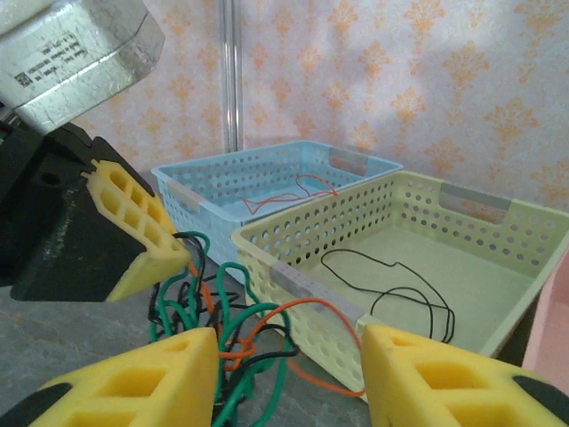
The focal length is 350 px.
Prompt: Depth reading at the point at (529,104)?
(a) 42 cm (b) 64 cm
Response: (a) 42 cm

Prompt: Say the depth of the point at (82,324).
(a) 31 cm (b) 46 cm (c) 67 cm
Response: (a) 31 cm

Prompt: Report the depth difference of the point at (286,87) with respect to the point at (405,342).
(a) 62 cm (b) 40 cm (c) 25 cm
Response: (a) 62 cm

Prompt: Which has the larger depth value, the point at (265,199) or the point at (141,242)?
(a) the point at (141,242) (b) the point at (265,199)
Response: (b) the point at (265,199)

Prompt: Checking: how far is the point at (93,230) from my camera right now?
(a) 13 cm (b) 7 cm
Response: (a) 13 cm

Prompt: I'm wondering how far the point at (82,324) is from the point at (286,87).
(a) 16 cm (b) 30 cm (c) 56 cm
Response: (c) 56 cm

